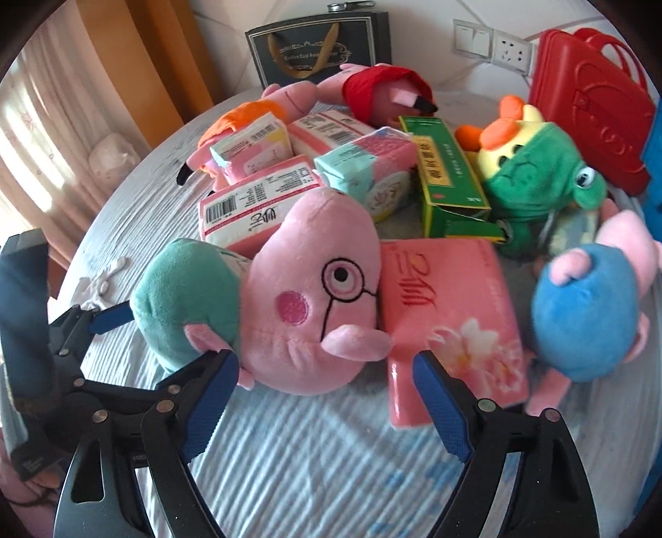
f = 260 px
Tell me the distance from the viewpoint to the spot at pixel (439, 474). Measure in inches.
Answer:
About 4.9 in.
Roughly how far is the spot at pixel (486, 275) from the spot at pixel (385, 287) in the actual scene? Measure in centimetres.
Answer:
The distance is about 6.6 cm.
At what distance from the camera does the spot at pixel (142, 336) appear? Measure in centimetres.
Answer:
Its depth is about 20.9 cm.
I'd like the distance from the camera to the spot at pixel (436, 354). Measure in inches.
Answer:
About 4.8 in from the camera.
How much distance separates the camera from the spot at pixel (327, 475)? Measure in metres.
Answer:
Somewhere near 0.137 m.
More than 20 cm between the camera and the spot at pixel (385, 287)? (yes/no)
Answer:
No.
